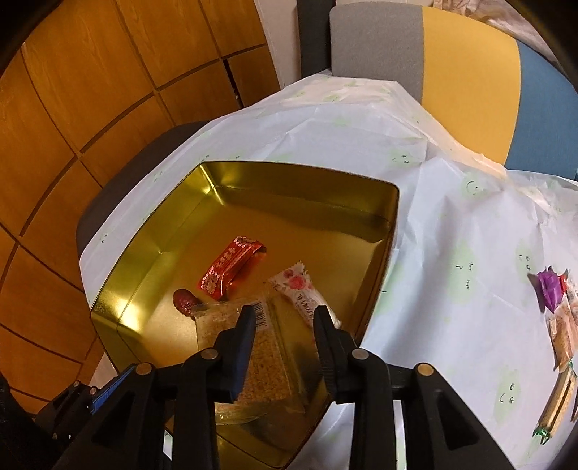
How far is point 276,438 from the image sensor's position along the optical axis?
0.133 metres

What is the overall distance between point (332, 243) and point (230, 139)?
0.351 meters

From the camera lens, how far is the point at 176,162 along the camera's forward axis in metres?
0.438

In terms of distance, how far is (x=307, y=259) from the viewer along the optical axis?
0.220 m

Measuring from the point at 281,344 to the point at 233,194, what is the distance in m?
0.225

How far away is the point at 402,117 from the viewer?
1.209 ft

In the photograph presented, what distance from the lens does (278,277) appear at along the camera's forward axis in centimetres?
18.8

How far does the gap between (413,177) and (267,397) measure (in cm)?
27.2

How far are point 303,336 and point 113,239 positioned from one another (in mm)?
403

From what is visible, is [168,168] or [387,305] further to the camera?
[168,168]

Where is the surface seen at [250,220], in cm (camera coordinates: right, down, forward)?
(-4.2, -3.8, 26.9)

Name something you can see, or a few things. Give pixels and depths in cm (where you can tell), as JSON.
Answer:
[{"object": "rose-print candy", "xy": [302, 293], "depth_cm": 17.3}, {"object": "long bar", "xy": [556, 405]}, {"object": "round red sweet", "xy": [184, 302], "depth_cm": 20.3}, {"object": "red wrapped candy", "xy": [229, 269], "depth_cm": 21.8}, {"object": "gold tin", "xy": [300, 181], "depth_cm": 24.4}, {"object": "purple wrapped sweet", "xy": [551, 291]}]

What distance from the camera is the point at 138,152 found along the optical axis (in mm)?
656

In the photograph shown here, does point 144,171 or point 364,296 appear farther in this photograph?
point 144,171

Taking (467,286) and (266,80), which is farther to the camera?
(266,80)

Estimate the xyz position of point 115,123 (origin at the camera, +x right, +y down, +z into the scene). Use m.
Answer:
(-0.608, -0.460, 0.523)

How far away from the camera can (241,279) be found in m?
0.226

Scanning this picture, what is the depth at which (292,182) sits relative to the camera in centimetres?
25.2
